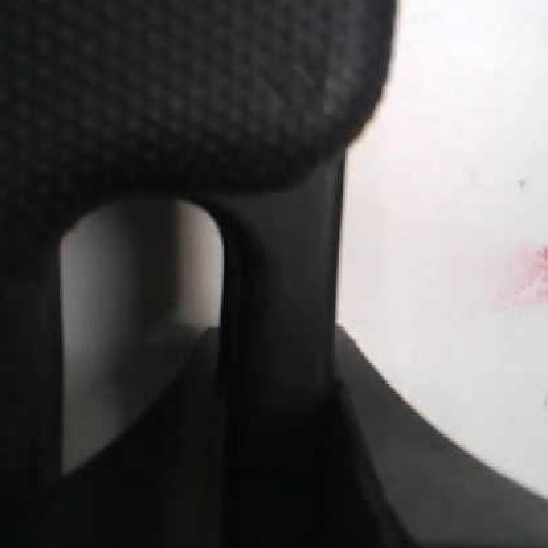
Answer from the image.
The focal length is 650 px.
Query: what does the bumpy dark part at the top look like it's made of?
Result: it looks like black rubber or plastic with a dotted texture.
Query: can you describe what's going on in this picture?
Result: it's a blurry close-up where dark parts, probably the gripper itself, fill most of the left and bottom. behind them is a pale surface with a few small dark specks and a pinkish-red smudge near the right edge.
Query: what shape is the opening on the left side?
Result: it's a tall slot with a rounded, arch-like top.
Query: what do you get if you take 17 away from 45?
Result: 28
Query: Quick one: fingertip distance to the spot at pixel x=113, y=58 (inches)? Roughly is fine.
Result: 3
